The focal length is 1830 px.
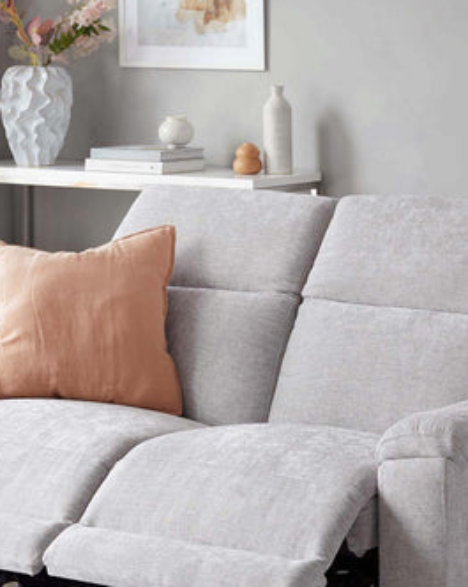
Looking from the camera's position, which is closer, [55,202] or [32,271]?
[32,271]

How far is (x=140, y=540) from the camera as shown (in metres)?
3.86

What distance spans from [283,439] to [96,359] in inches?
28.2

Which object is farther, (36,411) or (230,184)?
(230,184)

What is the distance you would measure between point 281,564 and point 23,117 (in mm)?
2802

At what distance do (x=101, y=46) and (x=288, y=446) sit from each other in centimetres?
279

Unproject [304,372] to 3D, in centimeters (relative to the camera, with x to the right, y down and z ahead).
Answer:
(17, 19, 443)

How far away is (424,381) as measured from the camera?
4.23 m

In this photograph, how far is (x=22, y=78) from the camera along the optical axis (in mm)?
6086

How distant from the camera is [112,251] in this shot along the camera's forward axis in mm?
4611

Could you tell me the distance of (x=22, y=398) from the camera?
4564 millimetres

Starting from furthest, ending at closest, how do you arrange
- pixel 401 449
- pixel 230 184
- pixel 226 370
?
pixel 230 184
pixel 226 370
pixel 401 449

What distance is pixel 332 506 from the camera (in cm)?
370

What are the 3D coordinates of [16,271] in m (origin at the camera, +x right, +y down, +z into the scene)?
(-0.55, -0.06, 4.68)

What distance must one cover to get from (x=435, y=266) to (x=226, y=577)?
103 centimetres

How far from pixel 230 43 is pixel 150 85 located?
36 cm

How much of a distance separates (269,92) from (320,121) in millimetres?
224

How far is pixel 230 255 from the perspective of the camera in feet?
15.4

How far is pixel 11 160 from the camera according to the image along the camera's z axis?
6.53 metres

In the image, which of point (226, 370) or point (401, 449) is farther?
point (226, 370)

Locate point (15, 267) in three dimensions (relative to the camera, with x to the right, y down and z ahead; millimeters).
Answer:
(-560, -66, 4692)

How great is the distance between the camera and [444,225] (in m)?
4.38

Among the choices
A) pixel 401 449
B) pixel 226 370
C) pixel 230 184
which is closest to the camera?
pixel 401 449
